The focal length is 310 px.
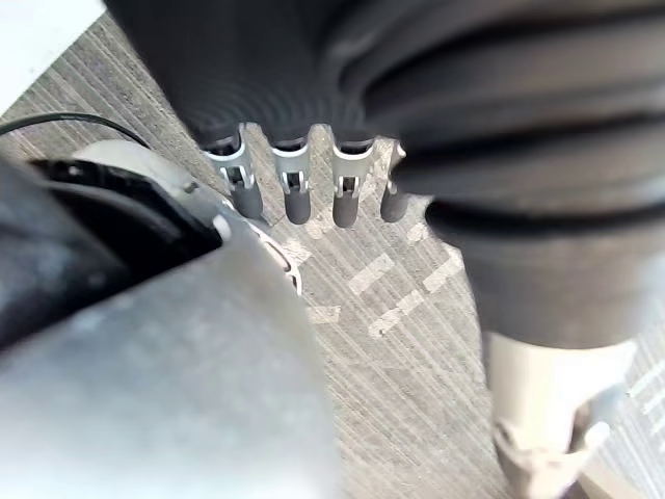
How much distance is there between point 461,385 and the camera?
0.767 m

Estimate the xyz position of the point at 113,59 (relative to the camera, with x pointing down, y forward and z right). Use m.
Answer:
(-0.320, 0.503, -0.369)

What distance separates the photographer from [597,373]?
6.6cm

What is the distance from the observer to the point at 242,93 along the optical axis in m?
0.065

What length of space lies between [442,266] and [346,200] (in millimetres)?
566

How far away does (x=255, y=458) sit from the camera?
0.072 meters

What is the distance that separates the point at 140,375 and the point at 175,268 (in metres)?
0.036

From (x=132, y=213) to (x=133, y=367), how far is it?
0.047 meters

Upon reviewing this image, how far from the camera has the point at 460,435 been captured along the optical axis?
79.4 cm

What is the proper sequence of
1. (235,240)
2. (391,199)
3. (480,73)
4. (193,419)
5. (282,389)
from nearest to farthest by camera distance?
(480,73) → (193,419) → (282,389) → (235,240) → (391,199)

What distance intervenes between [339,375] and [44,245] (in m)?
0.690

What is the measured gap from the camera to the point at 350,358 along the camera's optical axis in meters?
0.695

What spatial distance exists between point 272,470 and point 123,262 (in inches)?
2.48

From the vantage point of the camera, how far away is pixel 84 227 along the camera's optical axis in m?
0.075

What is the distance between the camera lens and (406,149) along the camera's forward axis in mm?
61

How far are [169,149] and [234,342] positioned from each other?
1.920 ft

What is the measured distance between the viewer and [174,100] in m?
0.078

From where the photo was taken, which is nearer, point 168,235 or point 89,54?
point 168,235

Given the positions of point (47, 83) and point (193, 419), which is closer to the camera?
point (193, 419)

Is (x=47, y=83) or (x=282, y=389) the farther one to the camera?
(x=47, y=83)

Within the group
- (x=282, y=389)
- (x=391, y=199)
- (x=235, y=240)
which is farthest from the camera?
(x=391, y=199)

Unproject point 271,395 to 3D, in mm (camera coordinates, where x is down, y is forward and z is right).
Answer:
(36, 83, -19)

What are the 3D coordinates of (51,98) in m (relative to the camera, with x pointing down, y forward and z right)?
(-0.255, 0.492, -0.463)
